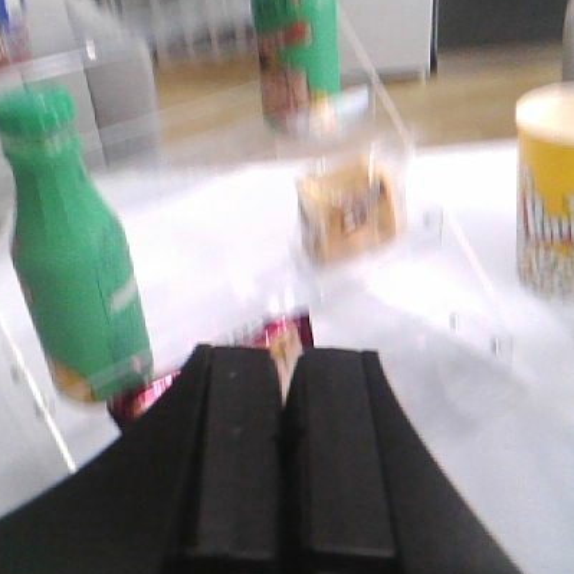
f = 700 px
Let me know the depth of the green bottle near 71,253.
The green bottle near 71,253 sits about 39.3 centimetres away.
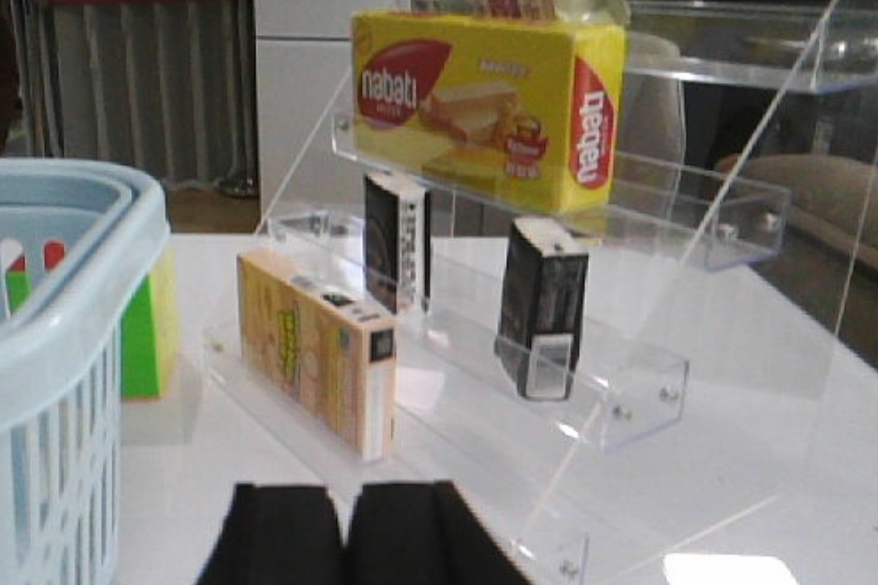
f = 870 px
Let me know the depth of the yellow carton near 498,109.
The yellow carton near 498,109 sits about 47.7 centimetres away.
